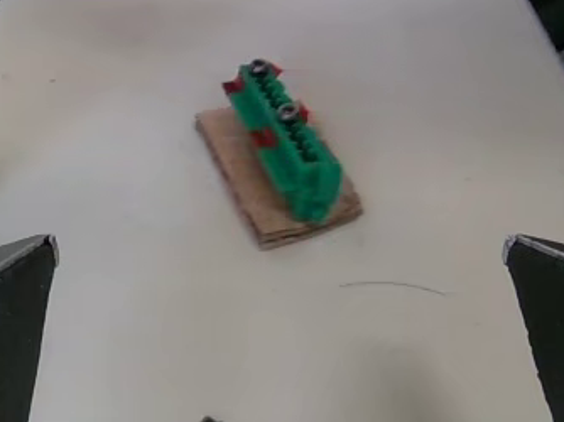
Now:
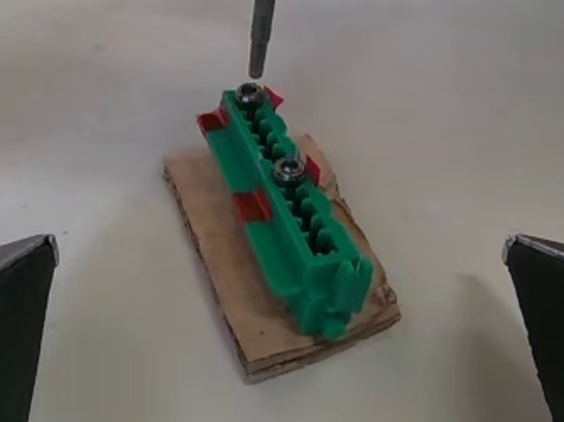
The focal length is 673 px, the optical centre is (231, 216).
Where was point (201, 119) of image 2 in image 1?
[224, 85]
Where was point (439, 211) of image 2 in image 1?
[393, 149]
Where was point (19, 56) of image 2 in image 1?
[78, 45]
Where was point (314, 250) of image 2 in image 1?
[305, 160]
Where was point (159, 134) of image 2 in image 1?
[190, 99]
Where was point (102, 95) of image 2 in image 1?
[145, 73]
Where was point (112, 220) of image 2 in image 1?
[161, 154]
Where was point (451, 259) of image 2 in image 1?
[400, 178]
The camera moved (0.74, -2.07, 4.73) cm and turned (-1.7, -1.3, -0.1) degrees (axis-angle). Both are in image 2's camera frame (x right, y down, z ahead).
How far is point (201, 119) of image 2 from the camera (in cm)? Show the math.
In image 1: (224, 85)
Lens distortion: small
With the camera's turn undone = (224, 85) rotated by (1.7, 1.3, 0.1) degrees = (240, 64)
Parallax in y = 64 - 119 = -55 px
Pixels from centre = 64 - 216 = -152 px
Depth = (focal length × move down - pixels from centre × move ahead) / parallax = (673 × (-2.07) - (-152) × 4.73) / (-55) = (-1393.11 - (-718.96)) / (-55) = -674.15 / (-55) = 12.3 cm
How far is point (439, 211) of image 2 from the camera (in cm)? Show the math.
In image 1: (393, 149)
Lens distortion: small
With the camera's turn undone = (393, 149) rotated by (1.7, 1.3, 0.1) degrees = (410, 129)
Parallax in y = 129 - 211 = -82 px
Pixels from centre = 129 - 216 = -87 px
Depth = (focal length × move down - pixels from centre × move ahead) / parallax = (673 × (-2.07) - (-87) × 4.73) / (-82) = (-1393.11 - (-411.51)) / (-82) = -981.6 / (-82) = 12.0 cm
